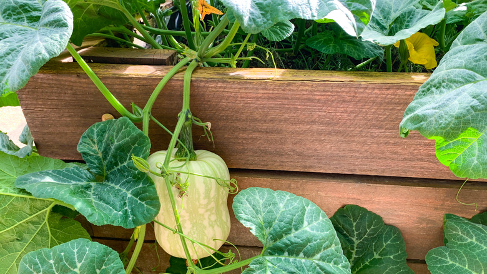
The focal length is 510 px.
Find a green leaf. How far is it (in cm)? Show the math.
Position in the image: (103, 177)
Endpoints: (16, 186), (145, 173)
Size in the image = √((145 − 16)² + (186 − 173)²) = 130 px
True size ≈ 21.2 cm
Distance = focal length × true size ÷ size in the image = 510 × 21.2 ÷ 130 = 83.2 cm
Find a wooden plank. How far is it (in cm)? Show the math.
Position in the image: (249, 116)
Endpoints: (21, 94), (433, 141)
Size in the image = √((433 − 21)² + (141 − 94)²) = 415 px
True size ≈ 75.0 cm
Distance = focal length × true size ÷ size in the image = 510 × 75.0 ÷ 415 = 92.2 cm
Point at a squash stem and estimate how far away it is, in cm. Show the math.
Position in the image: (102, 86)
Endpoints: (66, 45), (133, 121)
Size in the image = √((133 − 66)² + (121 − 45)²) = 101 px
True size ≈ 16.9 cm
Distance = focal length × true size ÷ size in the image = 510 × 16.9 ÷ 101 = 85.3 cm
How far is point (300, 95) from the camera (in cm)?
88.7
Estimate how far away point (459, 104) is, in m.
0.717
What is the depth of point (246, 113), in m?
0.918
